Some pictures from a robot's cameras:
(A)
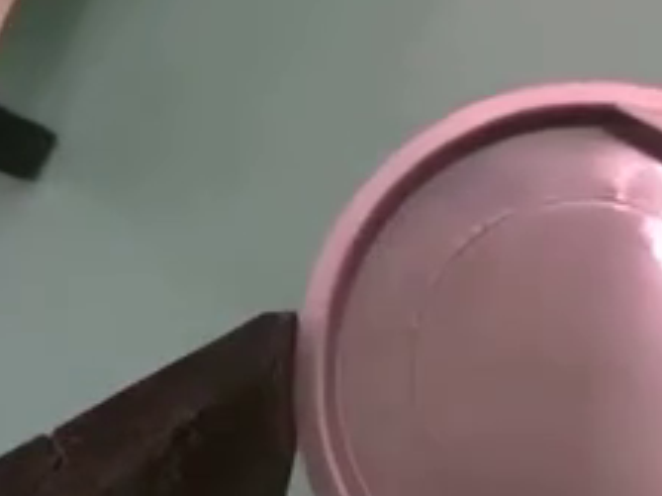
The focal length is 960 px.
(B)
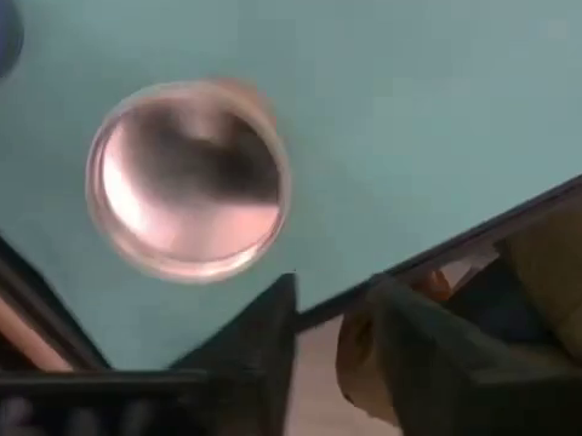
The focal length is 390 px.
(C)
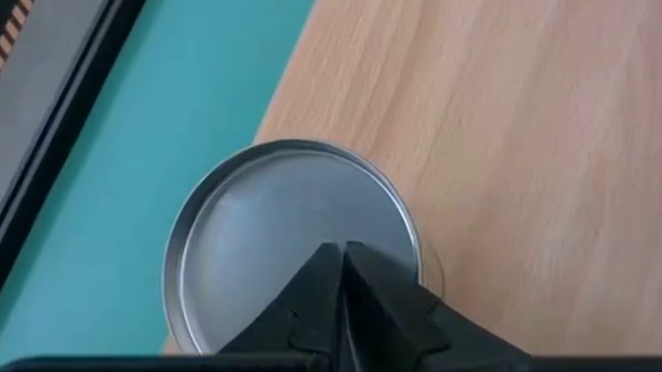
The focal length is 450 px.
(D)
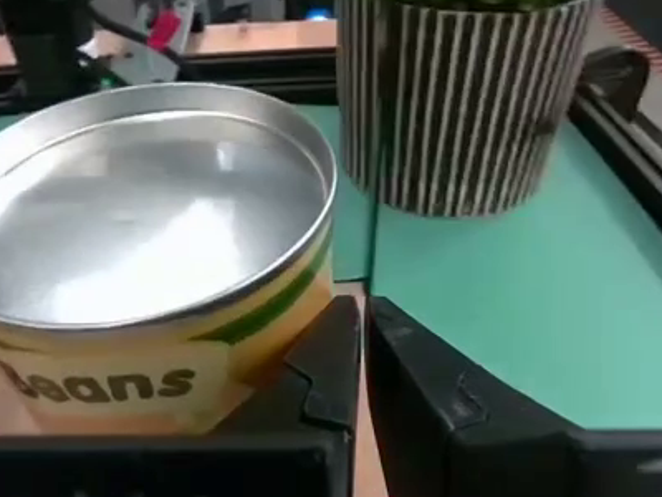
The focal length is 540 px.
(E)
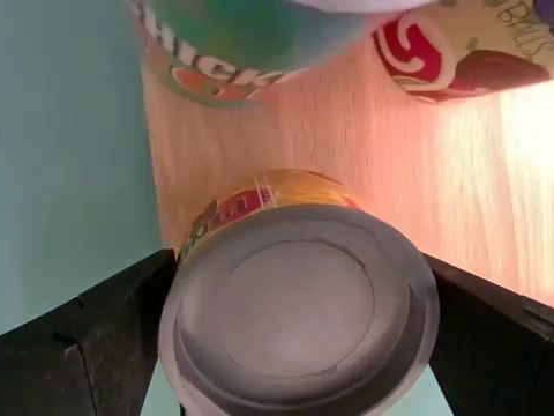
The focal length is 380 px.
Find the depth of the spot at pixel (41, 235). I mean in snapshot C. 30 centimetres or so.
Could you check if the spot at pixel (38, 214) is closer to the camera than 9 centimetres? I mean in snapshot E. No.
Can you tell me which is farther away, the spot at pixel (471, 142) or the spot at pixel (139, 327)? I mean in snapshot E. The spot at pixel (471, 142).
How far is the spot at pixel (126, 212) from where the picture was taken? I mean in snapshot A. About 19 centimetres.
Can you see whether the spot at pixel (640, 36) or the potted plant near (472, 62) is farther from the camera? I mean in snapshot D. The spot at pixel (640, 36) is deeper.
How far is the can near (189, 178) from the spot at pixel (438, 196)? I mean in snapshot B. Roughly 17 centimetres.
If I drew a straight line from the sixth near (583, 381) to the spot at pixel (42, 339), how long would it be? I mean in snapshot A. About 13 centimetres.
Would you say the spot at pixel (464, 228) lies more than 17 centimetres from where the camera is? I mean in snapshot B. Yes.
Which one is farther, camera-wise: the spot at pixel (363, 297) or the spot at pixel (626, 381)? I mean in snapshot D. The spot at pixel (363, 297) is the farther one.
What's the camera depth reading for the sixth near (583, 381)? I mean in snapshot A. Roughly 9 centimetres from the viewpoint.
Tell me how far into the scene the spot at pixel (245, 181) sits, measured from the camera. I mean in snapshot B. About 14 centimetres from the camera.
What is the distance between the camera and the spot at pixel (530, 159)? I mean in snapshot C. Close to 19 centimetres.
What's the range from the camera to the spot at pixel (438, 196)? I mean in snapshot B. I'd say 25 centimetres.
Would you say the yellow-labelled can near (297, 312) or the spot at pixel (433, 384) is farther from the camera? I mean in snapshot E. That's the spot at pixel (433, 384).
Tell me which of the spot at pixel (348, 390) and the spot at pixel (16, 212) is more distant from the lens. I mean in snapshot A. the spot at pixel (16, 212)
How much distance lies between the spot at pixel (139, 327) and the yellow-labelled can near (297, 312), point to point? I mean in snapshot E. About 4 centimetres apart.
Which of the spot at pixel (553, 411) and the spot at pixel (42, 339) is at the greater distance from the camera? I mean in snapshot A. The spot at pixel (42, 339), it's more distant.
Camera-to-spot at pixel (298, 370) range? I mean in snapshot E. Looks like 10 centimetres.
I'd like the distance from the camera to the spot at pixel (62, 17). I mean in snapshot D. Roughly 34 centimetres.
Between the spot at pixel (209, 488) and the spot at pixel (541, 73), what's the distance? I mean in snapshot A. Roughly 12 centimetres.
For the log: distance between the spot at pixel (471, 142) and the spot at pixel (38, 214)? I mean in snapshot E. 18 centimetres or so.
